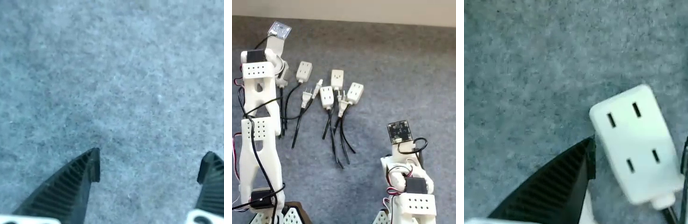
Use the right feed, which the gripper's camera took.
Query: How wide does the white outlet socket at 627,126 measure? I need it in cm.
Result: Something like 3.1 centimetres.
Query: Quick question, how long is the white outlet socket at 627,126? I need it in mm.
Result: close to 59 millimetres
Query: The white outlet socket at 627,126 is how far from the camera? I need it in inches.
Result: Roughly 4.8 inches from the viewpoint.
